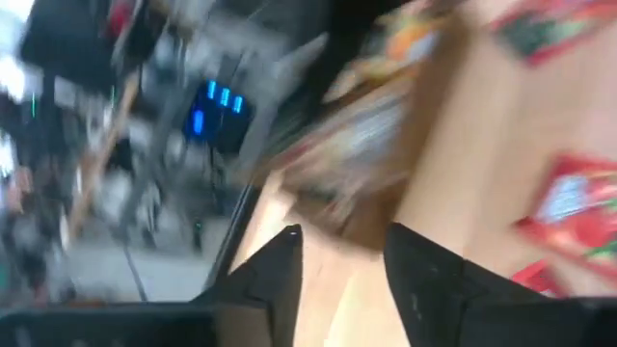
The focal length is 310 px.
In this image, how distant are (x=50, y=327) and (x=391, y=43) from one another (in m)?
0.328

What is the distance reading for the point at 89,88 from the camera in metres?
2.271

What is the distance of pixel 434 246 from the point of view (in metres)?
0.083

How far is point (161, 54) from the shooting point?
230.1cm

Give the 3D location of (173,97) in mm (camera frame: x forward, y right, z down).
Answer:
(2401, -1066, -608)

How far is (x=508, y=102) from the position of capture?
0.811ft

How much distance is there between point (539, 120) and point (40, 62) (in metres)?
2.883

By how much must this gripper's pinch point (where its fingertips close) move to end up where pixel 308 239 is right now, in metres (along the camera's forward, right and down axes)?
(0.249, -0.014, 0.053)

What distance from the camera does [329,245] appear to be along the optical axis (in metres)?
0.332

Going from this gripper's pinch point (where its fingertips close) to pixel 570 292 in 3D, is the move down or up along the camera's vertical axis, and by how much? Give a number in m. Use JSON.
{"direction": "down", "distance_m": 0.050}

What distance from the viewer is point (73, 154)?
2.354m

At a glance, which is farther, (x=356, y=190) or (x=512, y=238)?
(x=356, y=190)

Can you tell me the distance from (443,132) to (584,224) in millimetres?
125

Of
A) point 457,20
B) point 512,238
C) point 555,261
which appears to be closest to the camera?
point 555,261

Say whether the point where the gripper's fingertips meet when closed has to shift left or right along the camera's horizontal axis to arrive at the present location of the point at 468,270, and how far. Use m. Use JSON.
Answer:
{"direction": "right", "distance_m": 0.024}

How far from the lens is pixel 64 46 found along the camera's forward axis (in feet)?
7.059

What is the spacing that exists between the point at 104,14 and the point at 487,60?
2.708 meters

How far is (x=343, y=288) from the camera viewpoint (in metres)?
0.300

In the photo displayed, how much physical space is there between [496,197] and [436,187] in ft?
0.159

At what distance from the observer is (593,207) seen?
0.185 metres

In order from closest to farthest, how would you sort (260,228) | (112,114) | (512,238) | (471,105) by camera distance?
(512,238) < (471,105) < (260,228) < (112,114)

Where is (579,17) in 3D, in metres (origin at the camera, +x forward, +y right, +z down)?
(0.228, 0.198, -0.117)

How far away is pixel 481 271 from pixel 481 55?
0.895ft

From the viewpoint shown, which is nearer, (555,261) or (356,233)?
(555,261)

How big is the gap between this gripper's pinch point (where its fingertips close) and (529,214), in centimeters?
16.8

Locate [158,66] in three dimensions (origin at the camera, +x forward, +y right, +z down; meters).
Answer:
(2.316, -1.139, -0.818)

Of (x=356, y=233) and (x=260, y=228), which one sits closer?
(x=356, y=233)
